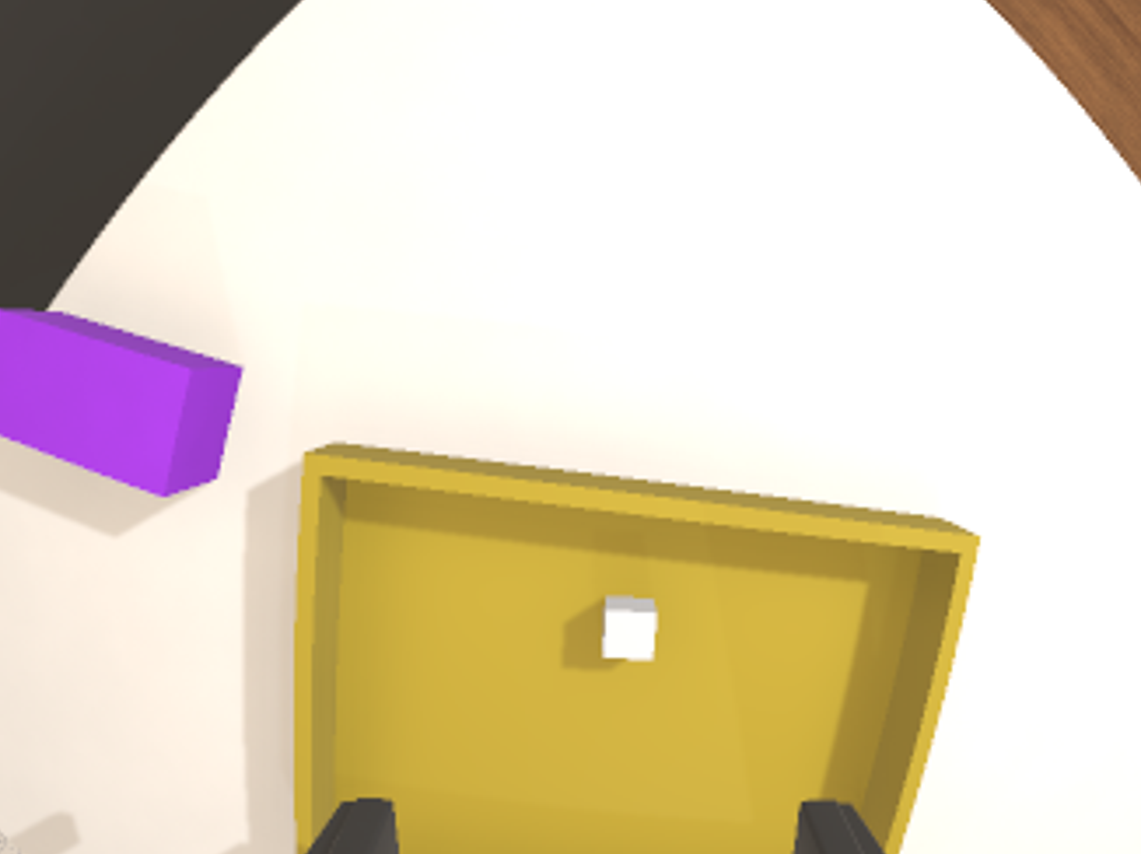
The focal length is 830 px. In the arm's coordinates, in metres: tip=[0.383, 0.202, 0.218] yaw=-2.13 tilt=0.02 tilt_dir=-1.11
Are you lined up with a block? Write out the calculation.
Block: pixel (628, 628)
Where the gripper would land: (591, 577)
Offset right in the picture ≈ 0.013 m
Offset up in the picture ≈ -0.015 m
Picture right, in the arm's axes = (cos(yaw), sin(yaw)) = (cos(-2.13), sin(-2.13)) = (-0.531, -0.848)
Picture up, in the arm's axes = (-sin(yaw), cos(yaw)) = (0.848, -0.531)
Move = offset right × picture right + offset up × picture up = 0.013 × (-0.531, -0.848) + (-0.015) × (0.848, -0.531) = (-0.020, -0.003) m
Target = tip + move = (0.383, 0.202) + (-0.020, -0.003) = (0.363, 0.199) m
Length of the move = √((-0.020)² + (-0.003)²) = 0.02022 m
Lined up (within 0.02 m)? 0.02022 ≥ 0.02, so no
